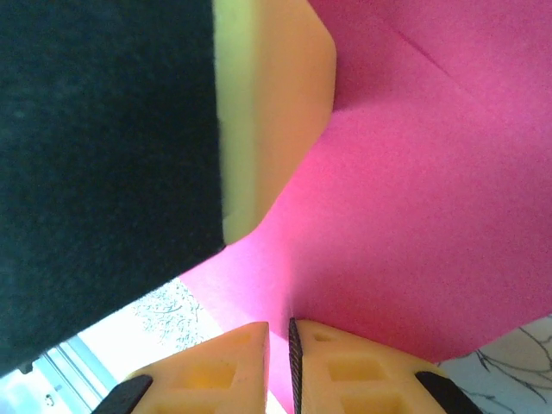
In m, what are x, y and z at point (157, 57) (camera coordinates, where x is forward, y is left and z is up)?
(0.031, 0.011, 0.014)

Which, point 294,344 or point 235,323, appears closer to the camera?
point 294,344

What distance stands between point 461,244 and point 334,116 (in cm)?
3.5

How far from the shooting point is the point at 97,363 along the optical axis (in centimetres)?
19.3

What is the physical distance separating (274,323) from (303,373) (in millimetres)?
32

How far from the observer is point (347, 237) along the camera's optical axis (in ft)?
0.252

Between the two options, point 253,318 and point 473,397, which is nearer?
point 473,397

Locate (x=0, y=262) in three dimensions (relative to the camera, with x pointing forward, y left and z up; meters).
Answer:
(0.031, 0.026, -0.005)

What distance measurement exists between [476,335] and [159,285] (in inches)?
2.44

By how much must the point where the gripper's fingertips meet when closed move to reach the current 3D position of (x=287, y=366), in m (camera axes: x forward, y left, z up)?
(0.007, -0.002, -0.012)

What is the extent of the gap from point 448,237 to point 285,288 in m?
0.045

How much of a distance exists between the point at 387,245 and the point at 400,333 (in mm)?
21

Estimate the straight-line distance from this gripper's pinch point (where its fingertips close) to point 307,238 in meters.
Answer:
0.030

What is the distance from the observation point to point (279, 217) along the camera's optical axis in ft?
0.283

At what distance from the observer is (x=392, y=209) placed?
0.227 feet

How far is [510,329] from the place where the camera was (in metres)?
0.063

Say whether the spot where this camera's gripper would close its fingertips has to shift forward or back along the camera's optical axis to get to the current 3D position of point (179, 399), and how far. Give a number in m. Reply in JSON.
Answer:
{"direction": "back", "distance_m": 0.037}

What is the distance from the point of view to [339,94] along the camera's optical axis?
6.8 centimetres

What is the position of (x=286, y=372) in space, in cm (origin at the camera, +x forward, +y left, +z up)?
(10.1, -0.2, -5.0)

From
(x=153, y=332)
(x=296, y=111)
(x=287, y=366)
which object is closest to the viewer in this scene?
(x=296, y=111)

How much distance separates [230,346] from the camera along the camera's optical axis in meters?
0.074

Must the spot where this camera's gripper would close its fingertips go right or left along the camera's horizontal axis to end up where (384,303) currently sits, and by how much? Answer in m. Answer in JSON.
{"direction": "right", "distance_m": 0.023}

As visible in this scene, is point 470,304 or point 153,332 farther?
point 153,332

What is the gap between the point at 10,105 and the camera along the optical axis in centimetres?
2.8

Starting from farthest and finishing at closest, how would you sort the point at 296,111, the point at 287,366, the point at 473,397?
the point at 287,366 > the point at 473,397 > the point at 296,111

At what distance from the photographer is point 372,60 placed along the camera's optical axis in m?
0.063
